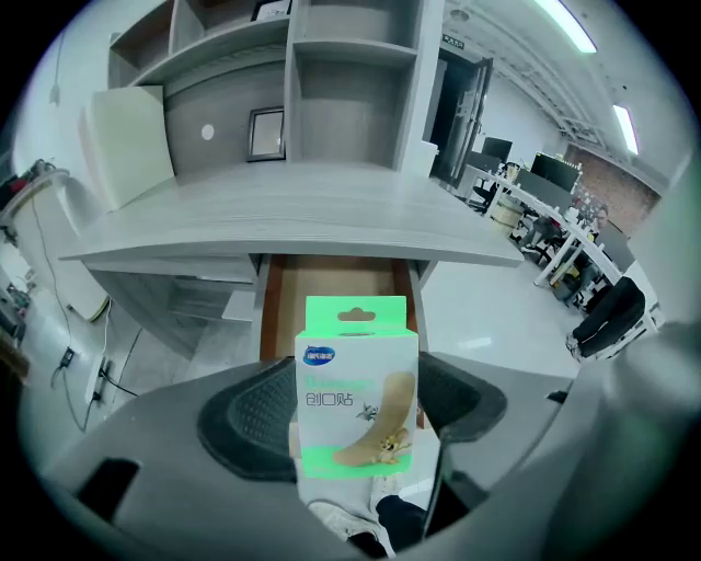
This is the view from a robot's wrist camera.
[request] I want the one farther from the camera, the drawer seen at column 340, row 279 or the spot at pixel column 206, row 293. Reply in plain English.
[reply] Probably the spot at pixel column 206, row 293.
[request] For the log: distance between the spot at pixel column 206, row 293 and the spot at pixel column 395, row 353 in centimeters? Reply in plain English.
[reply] 77.4 cm or so.
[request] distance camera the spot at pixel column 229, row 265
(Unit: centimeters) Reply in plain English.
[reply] Around 17.2 cm.
